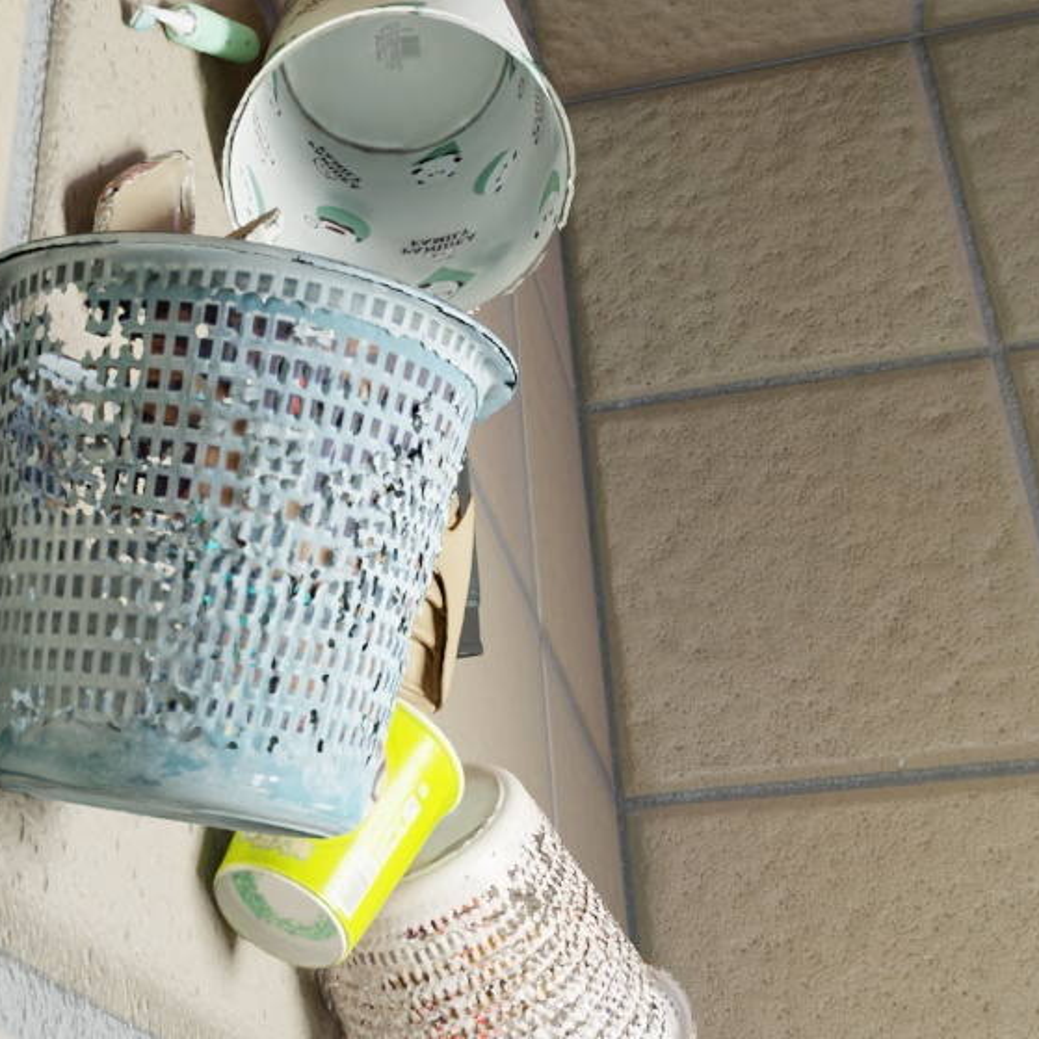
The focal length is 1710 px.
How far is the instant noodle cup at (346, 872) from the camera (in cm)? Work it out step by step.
Edges: (422, 712), (254, 947)
Real span ≈ 15.6 cm
Apparent span = √((422 - 254)² + (947 - 712)²) = 289 px
Depth = focal length · real span / apparent span = 1710 · 15.6 / 289 = 92.3 cm
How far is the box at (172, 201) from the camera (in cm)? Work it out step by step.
Edges: (94, 204), (277, 215)
Real span ≈ 9.7 cm
Apparent span = √((277 - 94)² + (215 - 204)²) = 183 px
Depth = focal length · real span / apparent span = 1710 · 9.7 / 183 = 90.6 cm
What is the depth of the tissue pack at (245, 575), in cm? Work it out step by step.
Edges: (252, 508), (252, 668)
Real span ≈ 9.1 cm
Apparent span = 668 - 508 = 160 px
Depth = focal length · real span / apparent span = 1710 · 9.1 / 160 = 97.3 cm
